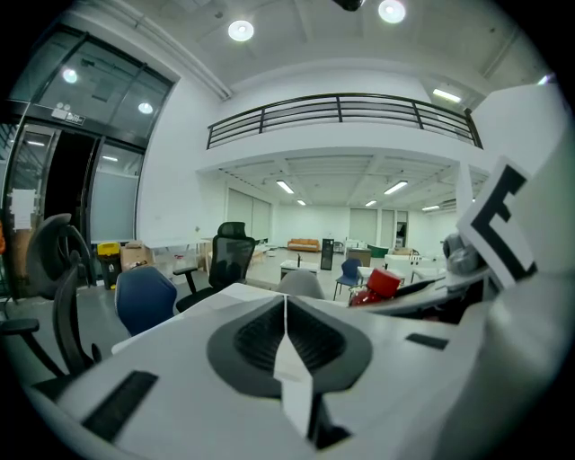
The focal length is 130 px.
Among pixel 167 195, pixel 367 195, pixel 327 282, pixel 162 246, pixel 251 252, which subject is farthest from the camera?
pixel 367 195

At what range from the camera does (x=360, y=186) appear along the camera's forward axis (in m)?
3.606

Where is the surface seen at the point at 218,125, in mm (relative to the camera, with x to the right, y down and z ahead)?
(-1635, -2548, 2595)

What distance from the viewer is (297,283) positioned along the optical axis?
93.6 centimetres

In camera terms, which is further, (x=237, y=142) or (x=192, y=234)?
(x=192, y=234)

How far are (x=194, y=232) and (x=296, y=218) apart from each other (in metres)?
3.925

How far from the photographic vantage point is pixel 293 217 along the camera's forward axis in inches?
223.84

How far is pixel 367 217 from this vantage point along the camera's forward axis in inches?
187.81

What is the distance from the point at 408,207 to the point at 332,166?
3.782 m

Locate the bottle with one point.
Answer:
(381, 284)

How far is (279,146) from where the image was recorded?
6.501 ft

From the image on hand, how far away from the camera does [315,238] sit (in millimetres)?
5454

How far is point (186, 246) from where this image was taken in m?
2.280

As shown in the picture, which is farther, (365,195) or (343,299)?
(365,195)

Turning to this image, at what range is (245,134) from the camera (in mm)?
2386

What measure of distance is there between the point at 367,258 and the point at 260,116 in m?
4.578

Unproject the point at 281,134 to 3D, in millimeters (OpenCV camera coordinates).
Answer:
(-80, -1586, 1960)

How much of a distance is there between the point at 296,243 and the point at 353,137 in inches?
176.94
